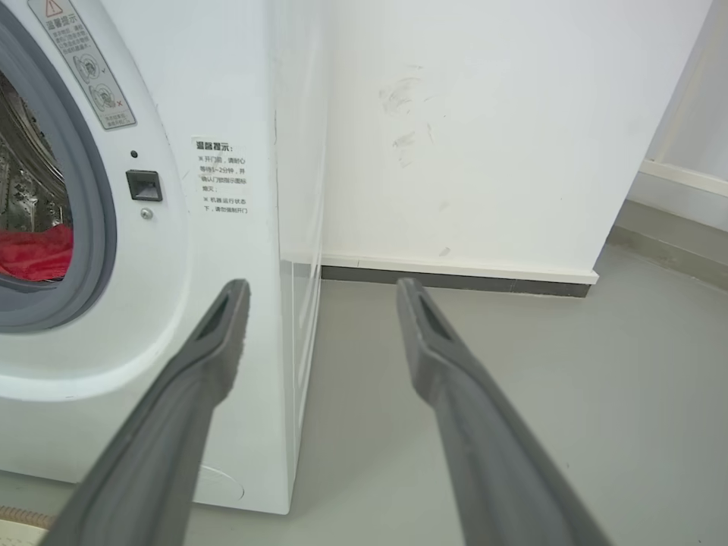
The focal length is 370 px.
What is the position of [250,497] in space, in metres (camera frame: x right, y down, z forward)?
(-0.147, 0.292, 0.467)

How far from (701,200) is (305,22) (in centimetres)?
144.3

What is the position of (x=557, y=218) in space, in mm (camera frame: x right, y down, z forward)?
(431, -123, 887)

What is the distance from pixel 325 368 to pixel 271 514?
0.283 m

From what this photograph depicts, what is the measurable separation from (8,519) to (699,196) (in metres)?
1.756

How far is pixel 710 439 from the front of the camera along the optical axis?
70.0cm

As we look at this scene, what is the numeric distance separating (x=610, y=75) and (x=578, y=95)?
59 mm

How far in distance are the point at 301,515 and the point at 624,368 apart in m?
0.710

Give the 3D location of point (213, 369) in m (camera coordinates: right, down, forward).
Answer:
(-0.033, 0.021, 0.078)

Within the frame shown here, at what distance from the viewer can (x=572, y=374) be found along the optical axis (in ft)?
2.619

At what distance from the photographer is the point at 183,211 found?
24.6cm

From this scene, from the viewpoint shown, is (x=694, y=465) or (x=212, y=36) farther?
(x=694, y=465)

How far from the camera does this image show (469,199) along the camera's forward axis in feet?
2.852

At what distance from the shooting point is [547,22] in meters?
0.683

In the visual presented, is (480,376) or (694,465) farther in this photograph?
(694,465)

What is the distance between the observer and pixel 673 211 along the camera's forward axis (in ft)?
4.287

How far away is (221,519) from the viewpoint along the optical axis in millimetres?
498

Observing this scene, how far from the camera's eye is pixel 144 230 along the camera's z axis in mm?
268

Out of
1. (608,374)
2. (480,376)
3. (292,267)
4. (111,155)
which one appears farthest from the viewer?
(608,374)

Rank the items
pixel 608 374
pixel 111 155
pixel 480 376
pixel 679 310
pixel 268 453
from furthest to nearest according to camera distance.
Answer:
pixel 679 310 → pixel 608 374 → pixel 268 453 → pixel 111 155 → pixel 480 376

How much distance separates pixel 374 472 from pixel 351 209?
55.7 cm

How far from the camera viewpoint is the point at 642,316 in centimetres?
97.0

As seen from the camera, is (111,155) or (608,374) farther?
(608,374)
